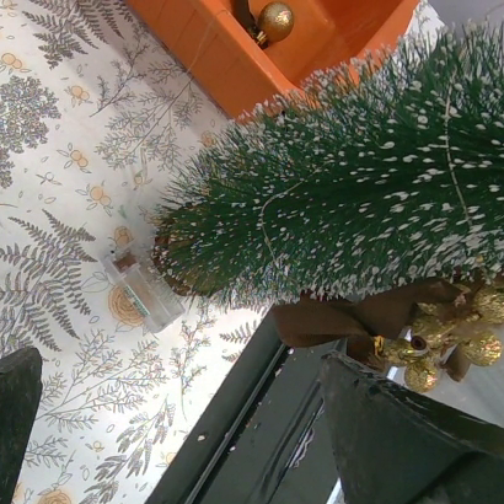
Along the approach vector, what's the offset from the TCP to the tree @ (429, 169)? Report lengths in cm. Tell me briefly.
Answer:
3.6 centimeters ahead.
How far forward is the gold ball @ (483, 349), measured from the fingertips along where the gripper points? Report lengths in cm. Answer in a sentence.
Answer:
It's 2.0 centimeters.
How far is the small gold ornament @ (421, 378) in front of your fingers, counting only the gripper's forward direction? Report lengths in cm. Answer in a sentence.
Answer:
The small gold ornament @ (421, 378) is 2.7 centimeters ahead.
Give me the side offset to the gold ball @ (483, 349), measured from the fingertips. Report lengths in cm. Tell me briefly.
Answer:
Probably 11.5 centimeters to the right.
